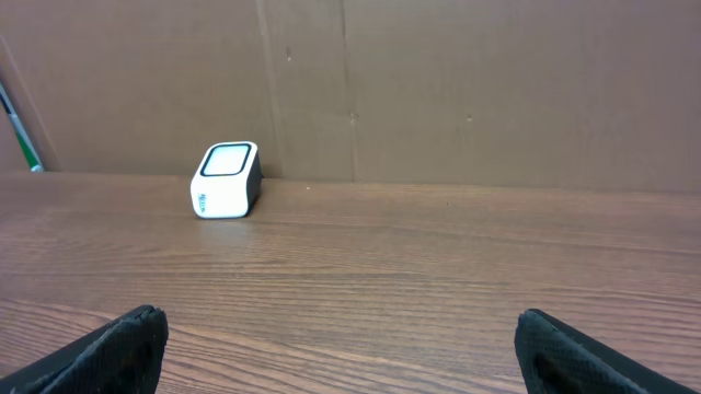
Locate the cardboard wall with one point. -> (494,89)
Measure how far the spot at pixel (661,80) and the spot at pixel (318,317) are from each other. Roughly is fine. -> 54 cm.
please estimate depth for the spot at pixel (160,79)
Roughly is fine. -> 69 cm.
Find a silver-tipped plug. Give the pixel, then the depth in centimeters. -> I don't see the silver-tipped plug anywhere in the frame.
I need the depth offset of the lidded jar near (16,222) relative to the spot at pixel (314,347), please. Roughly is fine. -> This image doesn't seem to have a lidded jar in it.
